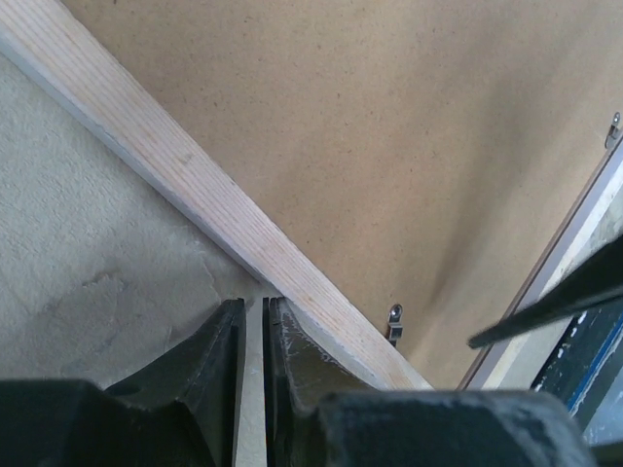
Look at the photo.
- Is the tabletop at column 6, row 215 or is the board at column 404, row 127 the farther one from the camera?
= board
- Is the surface at column 484, row 190 or is the surface at column 178, row 25 the farther one from the camera?
= surface at column 484, row 190
- Is the surface at column 489, row 47 or is the surface at column 462, row 278 the farther one from the camera?
= surface at column 462, row 278
- Is the surface at column 253, row 249 or is the surface at column 41, row 171 the farther one from the camera?
= surface at column 253, row 249
- How far does the board at column 404, row 127 sit from the tabletop at column 6, row 215? Answer in centimeters.
= 14
